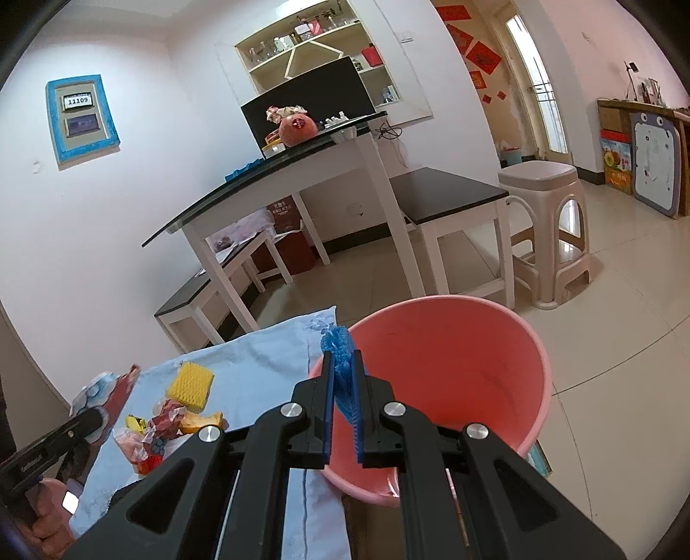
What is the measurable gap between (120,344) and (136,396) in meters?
0.691

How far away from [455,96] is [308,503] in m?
1.981

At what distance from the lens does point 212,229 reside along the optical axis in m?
0.726

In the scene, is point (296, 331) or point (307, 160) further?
point (307, 160)

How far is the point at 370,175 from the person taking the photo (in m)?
0.596

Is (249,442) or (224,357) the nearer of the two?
(249,442)

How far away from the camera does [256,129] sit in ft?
4.366

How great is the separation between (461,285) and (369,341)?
0.961 meters

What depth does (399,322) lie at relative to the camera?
0.986 feet

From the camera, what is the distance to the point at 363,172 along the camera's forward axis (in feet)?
5.547

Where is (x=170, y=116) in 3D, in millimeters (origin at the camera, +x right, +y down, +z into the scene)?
(-1230, -1257, 1275)

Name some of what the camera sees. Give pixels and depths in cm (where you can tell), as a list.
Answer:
- yellow net (191,383)
- pink bucket (496,358): 25.6 cm
- red packets (159,430): 21.7 cm

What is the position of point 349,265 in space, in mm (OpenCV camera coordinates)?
(44, -174, 1727)

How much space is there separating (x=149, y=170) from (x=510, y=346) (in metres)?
1.760

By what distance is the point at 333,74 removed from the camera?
3.653 ft

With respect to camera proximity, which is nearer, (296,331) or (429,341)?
(429,341)

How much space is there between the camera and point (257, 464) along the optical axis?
0.178 feet

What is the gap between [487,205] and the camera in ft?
2.168
